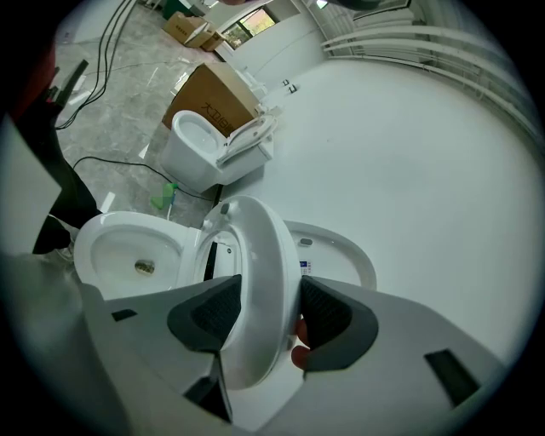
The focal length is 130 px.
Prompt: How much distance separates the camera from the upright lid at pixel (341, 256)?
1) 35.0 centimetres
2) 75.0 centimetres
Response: 1

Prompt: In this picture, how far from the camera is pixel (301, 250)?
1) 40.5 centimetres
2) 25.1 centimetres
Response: 1

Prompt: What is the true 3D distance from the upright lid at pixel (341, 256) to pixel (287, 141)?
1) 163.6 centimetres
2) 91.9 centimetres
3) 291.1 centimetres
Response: 2

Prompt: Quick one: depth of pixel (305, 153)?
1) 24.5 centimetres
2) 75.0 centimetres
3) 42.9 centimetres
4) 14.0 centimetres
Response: 2

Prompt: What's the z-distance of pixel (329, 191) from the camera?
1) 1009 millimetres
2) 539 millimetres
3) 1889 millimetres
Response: 2

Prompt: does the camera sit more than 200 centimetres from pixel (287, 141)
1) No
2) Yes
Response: 1

